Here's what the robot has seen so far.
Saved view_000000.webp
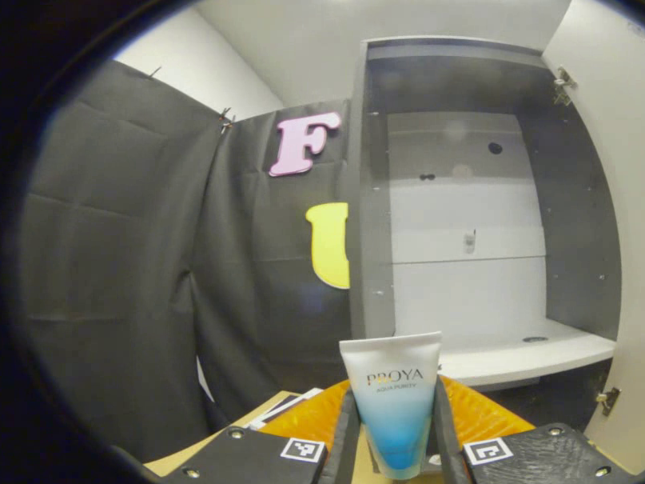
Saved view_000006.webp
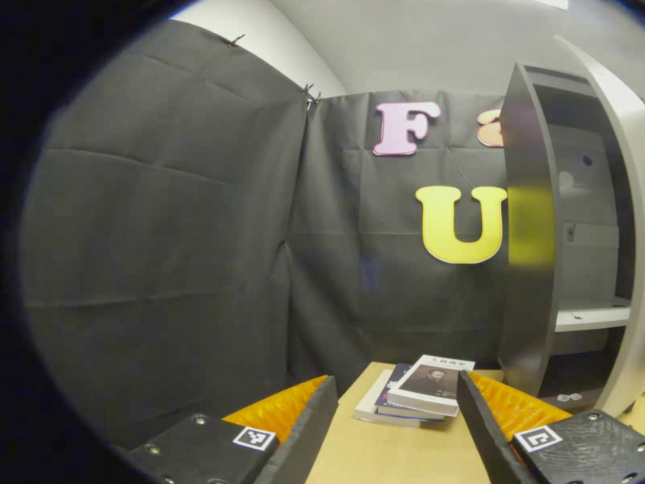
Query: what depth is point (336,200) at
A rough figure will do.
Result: Close to 109 cm.
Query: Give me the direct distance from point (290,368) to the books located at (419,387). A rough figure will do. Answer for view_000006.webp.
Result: Around 73 cm.
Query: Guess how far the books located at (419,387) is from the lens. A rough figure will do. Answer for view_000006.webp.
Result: That's 51 cm.
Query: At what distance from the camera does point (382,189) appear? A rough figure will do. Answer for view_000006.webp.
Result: It's 103 cm away.
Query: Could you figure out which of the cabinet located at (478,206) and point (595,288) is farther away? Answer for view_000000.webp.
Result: The cabinet located at (478,206).
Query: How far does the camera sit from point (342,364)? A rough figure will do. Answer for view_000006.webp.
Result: Roughly 100 cm from the viewpoint.
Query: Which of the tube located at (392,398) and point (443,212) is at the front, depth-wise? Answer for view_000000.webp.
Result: Should be the tube located at (392,398).
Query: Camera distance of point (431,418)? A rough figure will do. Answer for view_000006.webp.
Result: Roughly 45 cm.
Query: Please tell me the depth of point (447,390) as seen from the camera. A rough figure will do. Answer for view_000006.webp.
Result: Point (447,390) sits about 47 cm away.
